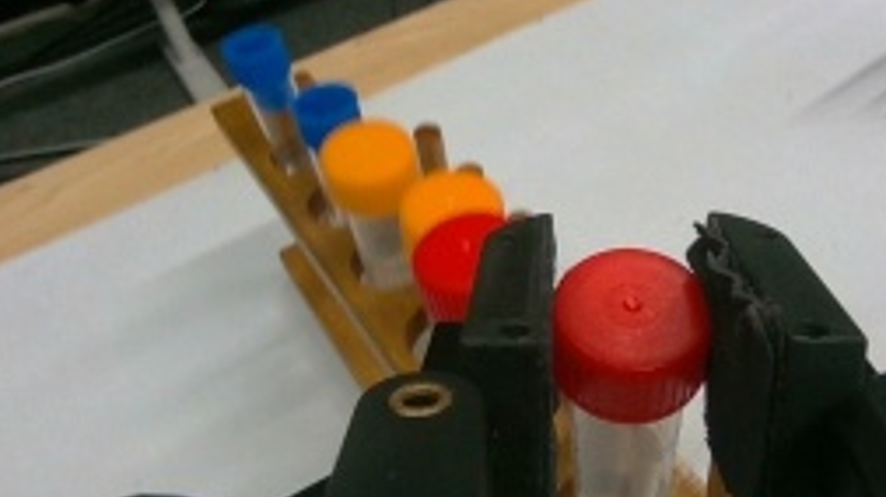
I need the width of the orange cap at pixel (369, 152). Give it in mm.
21 mm
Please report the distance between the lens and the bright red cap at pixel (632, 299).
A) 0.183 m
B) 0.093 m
B
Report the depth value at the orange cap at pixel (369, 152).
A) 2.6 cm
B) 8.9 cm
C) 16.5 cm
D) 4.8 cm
C
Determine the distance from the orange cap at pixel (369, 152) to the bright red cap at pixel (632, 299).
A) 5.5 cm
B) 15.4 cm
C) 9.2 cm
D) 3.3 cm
C
